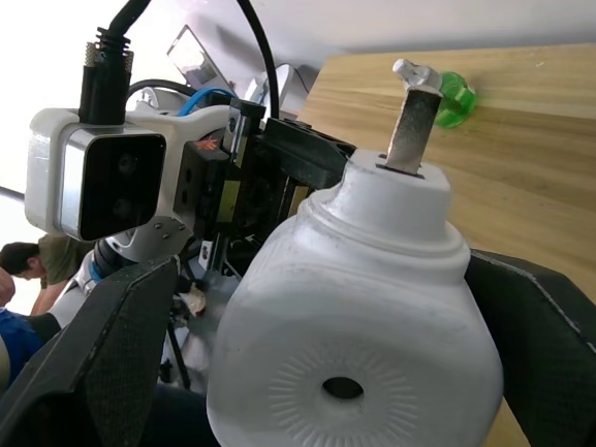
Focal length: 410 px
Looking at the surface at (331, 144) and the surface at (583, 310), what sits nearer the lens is the surface at (583, 310).
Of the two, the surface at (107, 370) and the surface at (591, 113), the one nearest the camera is the surface at (107, 370).
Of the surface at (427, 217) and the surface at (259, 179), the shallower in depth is the surface at (427, 217).
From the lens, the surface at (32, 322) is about 28.3 centimeters away.
